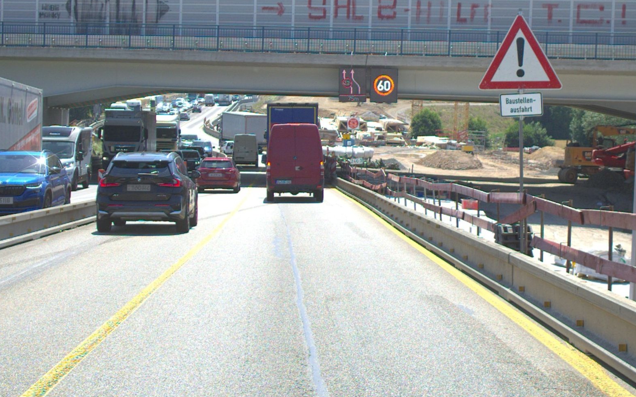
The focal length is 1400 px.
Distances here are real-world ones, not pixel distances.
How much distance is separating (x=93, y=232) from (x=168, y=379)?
60.8 feet

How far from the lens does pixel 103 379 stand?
9529mm

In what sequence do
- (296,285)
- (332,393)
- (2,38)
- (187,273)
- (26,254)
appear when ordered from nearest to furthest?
(332,393) → (296,285) → (187,273) → (26,254) → (2,38)

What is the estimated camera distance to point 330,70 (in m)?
70.1

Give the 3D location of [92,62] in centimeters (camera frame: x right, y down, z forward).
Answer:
(-1178, -705, 7281)

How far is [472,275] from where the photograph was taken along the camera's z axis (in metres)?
18.3

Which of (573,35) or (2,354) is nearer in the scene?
(2,354)

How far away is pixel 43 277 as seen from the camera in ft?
57.4

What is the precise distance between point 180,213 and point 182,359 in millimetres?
16206

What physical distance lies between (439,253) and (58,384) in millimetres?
13577

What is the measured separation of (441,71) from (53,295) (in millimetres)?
54935

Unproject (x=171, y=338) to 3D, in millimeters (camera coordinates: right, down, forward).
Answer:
(-1238, 1178, 11805)

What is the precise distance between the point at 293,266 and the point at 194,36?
179 feet

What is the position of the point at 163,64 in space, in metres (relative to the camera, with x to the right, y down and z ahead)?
(-7.98, -6.90, 71.93)

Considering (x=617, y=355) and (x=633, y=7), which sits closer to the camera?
(x=617, y=355)

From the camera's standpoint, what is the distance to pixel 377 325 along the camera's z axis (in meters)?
12.7

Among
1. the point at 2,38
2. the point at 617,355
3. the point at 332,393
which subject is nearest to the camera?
the point at 332,393

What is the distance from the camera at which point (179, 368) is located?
398 inches

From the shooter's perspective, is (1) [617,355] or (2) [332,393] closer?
(2) [332,393]

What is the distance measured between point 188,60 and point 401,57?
10.9m

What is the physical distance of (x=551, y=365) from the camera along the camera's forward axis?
1056 cm

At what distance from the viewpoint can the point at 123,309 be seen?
13992 mm

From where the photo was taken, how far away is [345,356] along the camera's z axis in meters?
10.8
